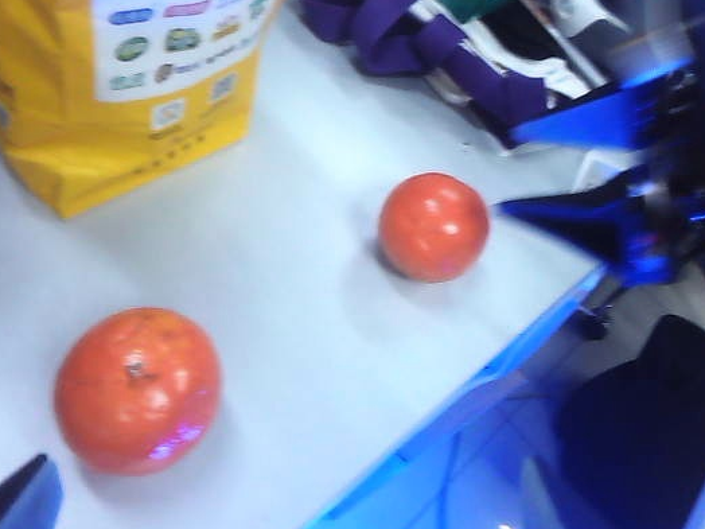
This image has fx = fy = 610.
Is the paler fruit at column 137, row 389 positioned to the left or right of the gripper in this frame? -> Left for the paler fruit at column 137, row 389.
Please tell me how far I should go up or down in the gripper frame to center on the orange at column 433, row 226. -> Shift 4.6 inches down.
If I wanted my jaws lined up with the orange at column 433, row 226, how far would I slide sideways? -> Approximately 2.5 inches right.
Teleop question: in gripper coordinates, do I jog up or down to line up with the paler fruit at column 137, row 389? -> Go down.
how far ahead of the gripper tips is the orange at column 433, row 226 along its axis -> 11.1 inches from the fingertips.
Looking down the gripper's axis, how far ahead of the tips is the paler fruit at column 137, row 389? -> 5.3 inches ahead.
